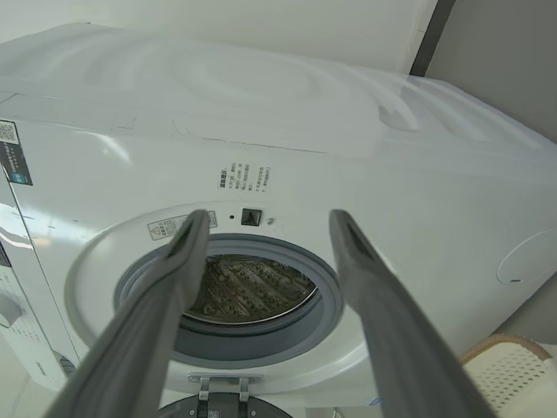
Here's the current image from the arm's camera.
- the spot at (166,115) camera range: 11.6 inches
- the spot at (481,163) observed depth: 13.5 inches
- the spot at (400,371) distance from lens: 2.5 inches
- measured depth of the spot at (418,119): 17.7 inches
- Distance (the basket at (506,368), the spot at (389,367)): 21.2 inches
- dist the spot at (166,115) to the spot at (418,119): 14.0 inches
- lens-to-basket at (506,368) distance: 17.9 inches
